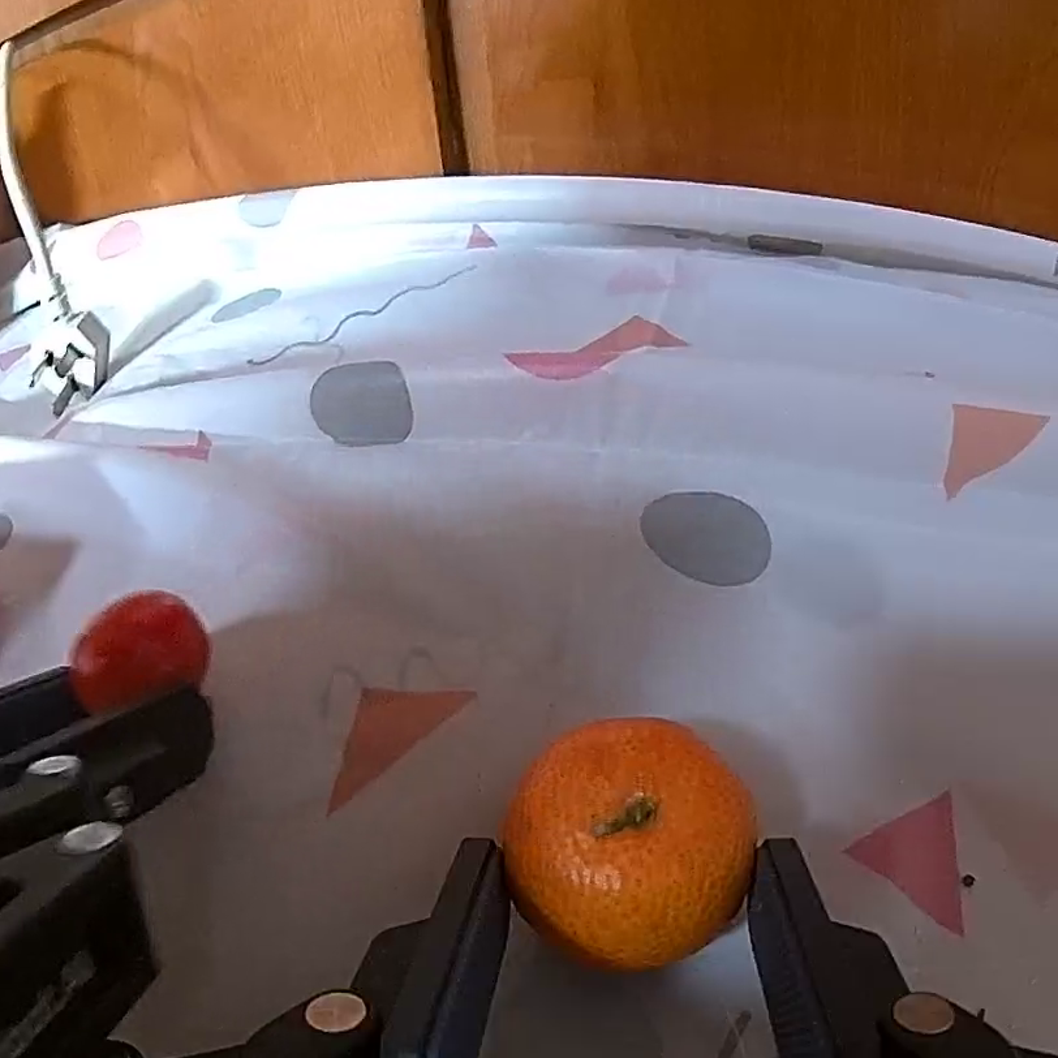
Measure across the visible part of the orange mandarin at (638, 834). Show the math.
True size ≈ 3.7 cm
Edges: (540, 933), (718, 756)
Size in pixels = √((718 − 540)² + (933 − 756)²) = 251 px
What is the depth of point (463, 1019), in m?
0.084
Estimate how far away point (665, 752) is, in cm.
11.7
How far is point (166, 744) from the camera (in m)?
0.124
